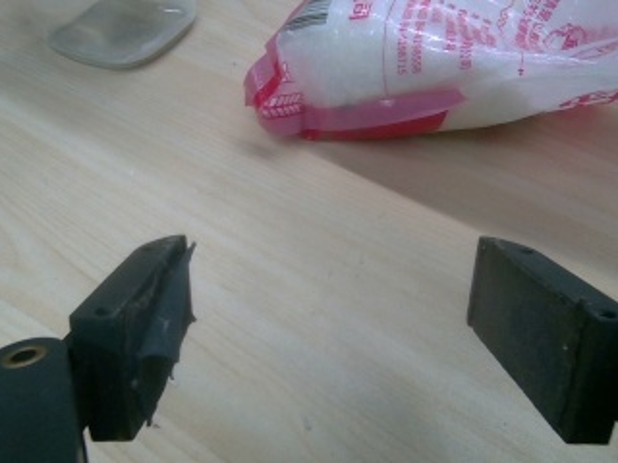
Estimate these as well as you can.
**Question:** Let me know the depth of the spot at (495, 151). [inches]
**Answer:** Approx. 7.3 in.

**Question:** Give me the range from the camera to the spot at (362, 261). [inches]
**Answer:** Approx. 6.1 in.

**Question:** Which is nearer to us in this shot, the spot at (408, 103) or the spot at (167, 112)?
**Answer:** The spot at (408, 103).

**Question:** In this picture, how far from the camera is the spot at (82, 118), in inches?
**Answer:** Approx. 7.6 in.

**Question:** does the spot at (302, 417) sit closer to the lens than the spot at (84, 143) does
Reply YES or NO.
**Answer:** YES.

**Question:** Calculate the distance from the spot at (408, 103) to the spot at (302, 417). [inches]
**Answer:** Approx. 4.5 in.

**Question:** Estimate the distance that separates the spot at (84, 143) and the spot at (167, 112). [inches]
**Answer:** Approx. 1.6 in.

